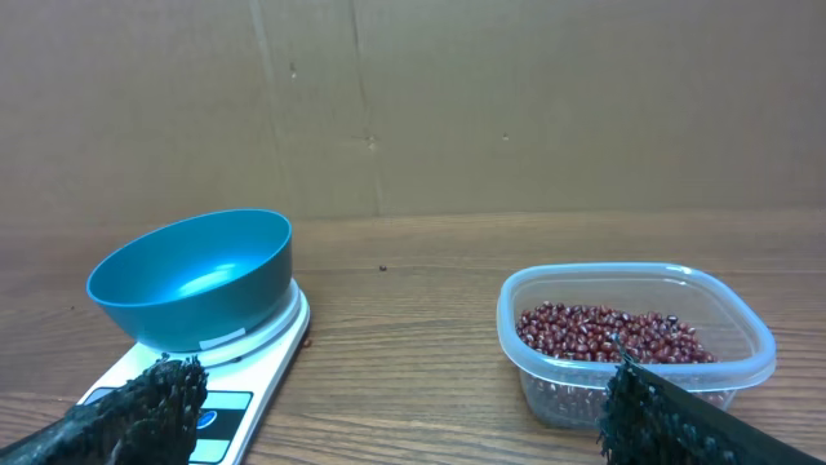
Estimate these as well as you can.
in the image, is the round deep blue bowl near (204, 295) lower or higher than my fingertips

higher

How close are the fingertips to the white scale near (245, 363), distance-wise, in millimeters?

about 294 mm

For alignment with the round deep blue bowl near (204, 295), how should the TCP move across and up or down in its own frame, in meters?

0.150 m left, 0.097 m down

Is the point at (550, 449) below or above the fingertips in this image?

below

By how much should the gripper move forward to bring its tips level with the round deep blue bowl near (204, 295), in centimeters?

about 18.3 cm

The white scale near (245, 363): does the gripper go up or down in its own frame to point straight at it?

down

